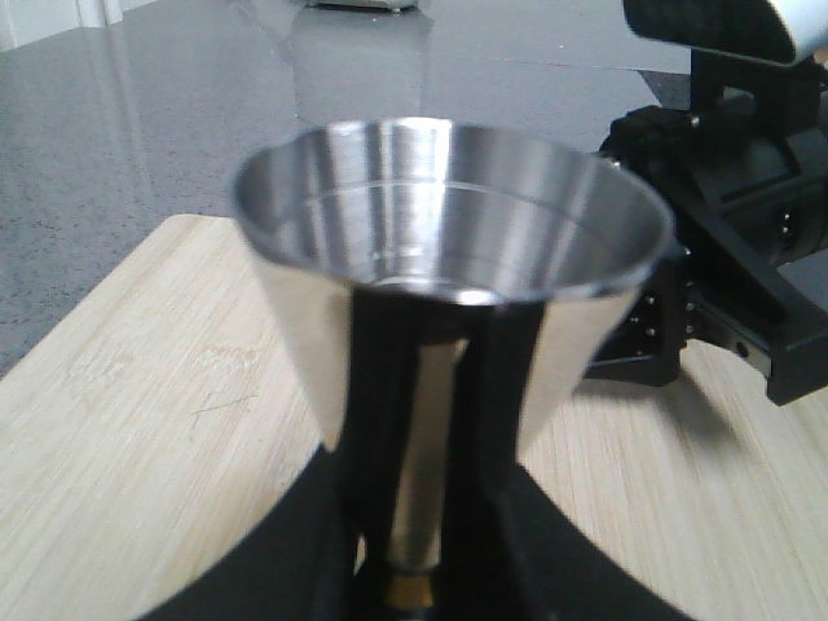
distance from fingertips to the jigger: 4 centimetres.
